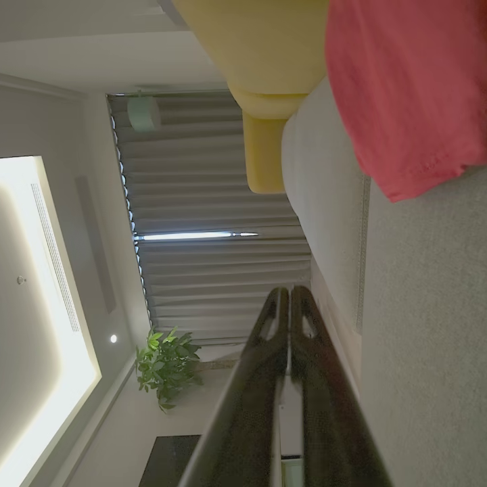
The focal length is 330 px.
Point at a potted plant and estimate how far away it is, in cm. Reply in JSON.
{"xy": [167, 359], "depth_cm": 338.8}
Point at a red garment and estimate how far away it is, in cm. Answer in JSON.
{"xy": [419, 53], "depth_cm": 13.8}
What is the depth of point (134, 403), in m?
3.389
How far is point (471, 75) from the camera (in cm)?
10.6
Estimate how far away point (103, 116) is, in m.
3.256
